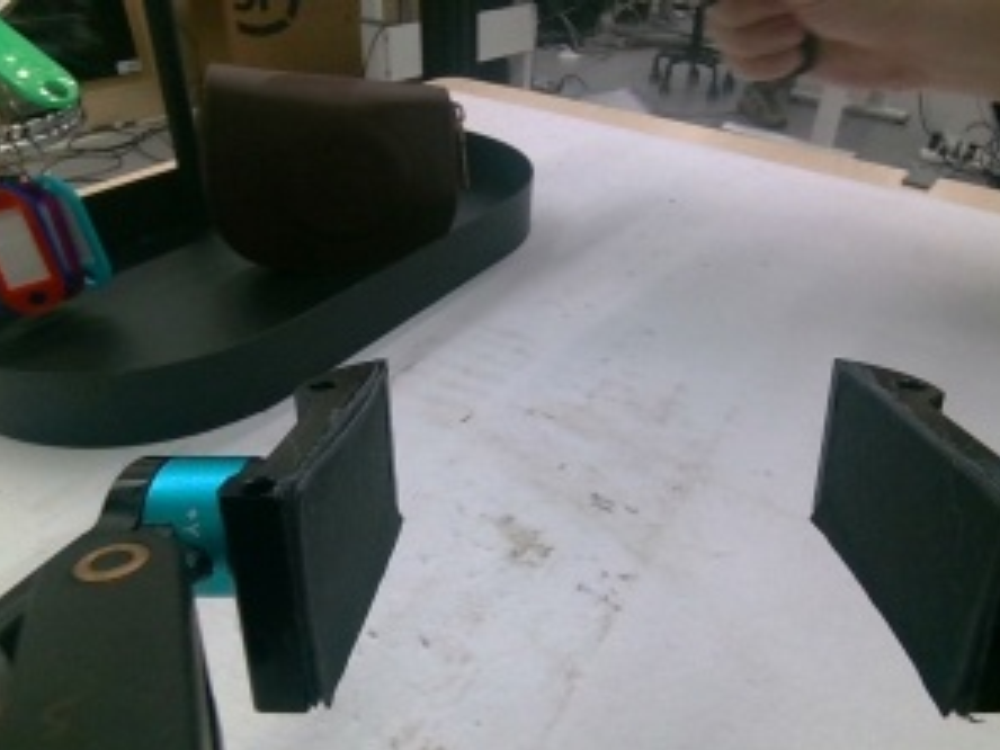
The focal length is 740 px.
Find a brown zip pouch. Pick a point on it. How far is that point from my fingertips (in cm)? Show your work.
Where the fingertips would meet: pixel (606, 453), depth: about 11.4 cm
Brown zip pouch: pixel (332, 150), depth: about 30.5 cm
Forward = object depth - fingertip depth = 30.5 - 11.4 = 19.1 cm
Right of the fingertips: about -9.8 cm
Down from the fingertips: about -11.4 cm
Straight-line distance = sqrt(forward^2 + right^2 + down^2) = sqrt(19.1^2 + (-9.8)^2 + (-11.4)^2) = 24.3 cm
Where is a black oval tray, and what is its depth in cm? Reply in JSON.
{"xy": [173, 376], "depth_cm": 23.7}
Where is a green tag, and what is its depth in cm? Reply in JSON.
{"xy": [5, 55], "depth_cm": 24.3}
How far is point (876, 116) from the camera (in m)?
2.974
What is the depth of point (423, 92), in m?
0.307
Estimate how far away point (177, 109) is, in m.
0.341
